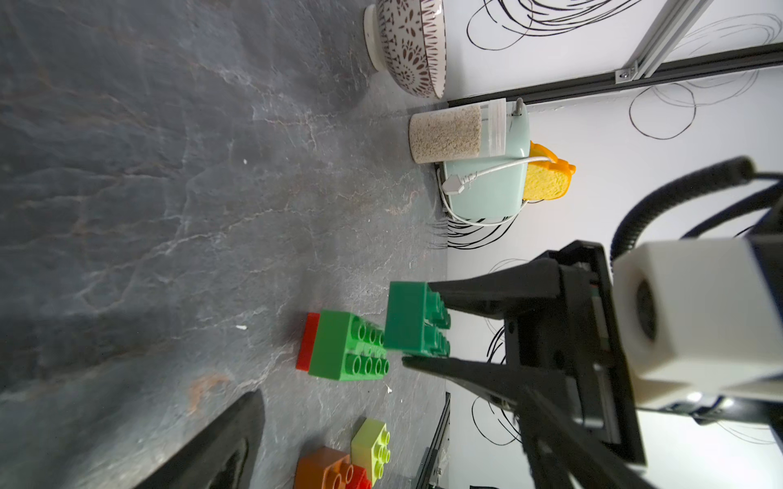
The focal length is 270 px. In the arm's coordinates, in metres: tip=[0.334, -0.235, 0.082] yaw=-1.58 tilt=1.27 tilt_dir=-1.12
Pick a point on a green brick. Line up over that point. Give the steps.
Green brick: pixel (349, 352)
Going straight down, the gripper lands at: (228, 369)
Offset right in the image ~ 0.038 m
Offset up in the image ~ -0.003 m
Image right, in the arm's axes = (cos(yaw), sin(yaw)) = (cos(-1.58), sin(-1.58)) = (-0.009, -1.000)
Image up, in the arm's axes = (-sin(yaw), cos(yaw)) = (1.000, -0.009)
Move = offset right * image right + offset up * image up = 0.038 * (-0.009, -1.000) + (-0.003) * (1.000, -0.009) = (-0.003, -0.038) m
Goal = tip + move = (0.334, -0.235) + (-0.003, -0.038) = (0.331, -0.273) m
Distance to move = sqrt((-0.003)**2 + (-0.038)**2) = 0.038 m
Lined up before the move (within 0.02 m)? 0.038 >= 0.02, so no
